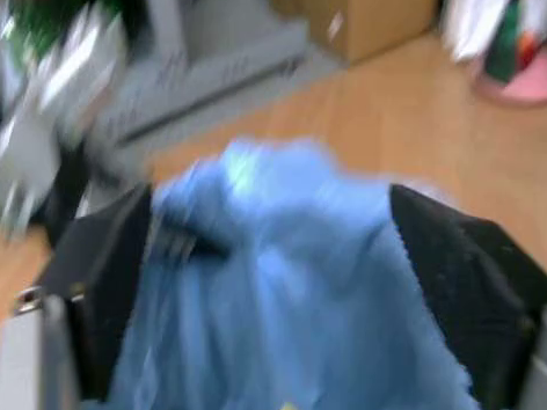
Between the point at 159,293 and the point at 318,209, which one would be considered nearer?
the point at 318,209

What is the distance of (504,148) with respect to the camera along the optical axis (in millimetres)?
868

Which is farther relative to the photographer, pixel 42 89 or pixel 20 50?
pixel 20 50

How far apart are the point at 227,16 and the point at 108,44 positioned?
138.3 centimetres

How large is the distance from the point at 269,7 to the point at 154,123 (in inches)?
28.37

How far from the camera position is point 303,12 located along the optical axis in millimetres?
1267

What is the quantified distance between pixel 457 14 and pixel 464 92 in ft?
0.684

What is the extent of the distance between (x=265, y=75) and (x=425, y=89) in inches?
17.52

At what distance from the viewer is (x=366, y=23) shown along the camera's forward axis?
3.674 feet

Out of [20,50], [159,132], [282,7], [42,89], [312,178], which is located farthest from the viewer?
[282,7]

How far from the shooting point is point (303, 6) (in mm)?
1259

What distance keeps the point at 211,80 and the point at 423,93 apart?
1.869 ft

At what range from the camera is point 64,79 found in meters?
0.160

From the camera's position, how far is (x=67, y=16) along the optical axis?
2.889 ft

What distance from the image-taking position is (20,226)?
174 mm

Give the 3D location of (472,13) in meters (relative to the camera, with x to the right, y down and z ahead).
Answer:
(0.536, -0.391, 1.064)

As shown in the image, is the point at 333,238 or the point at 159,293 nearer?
the point at 333,238

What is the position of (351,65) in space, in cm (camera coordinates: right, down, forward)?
(23.5, -31.9, 116.3)

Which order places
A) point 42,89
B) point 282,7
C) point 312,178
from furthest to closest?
point 282,7
point 312,178
point 42,89

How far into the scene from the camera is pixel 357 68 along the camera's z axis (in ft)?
3.775

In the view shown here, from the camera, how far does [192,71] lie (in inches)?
38.30

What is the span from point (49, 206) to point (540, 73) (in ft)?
3.870

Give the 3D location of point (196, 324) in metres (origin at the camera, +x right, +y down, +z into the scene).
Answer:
(-0.052, 0.060, 0.246)
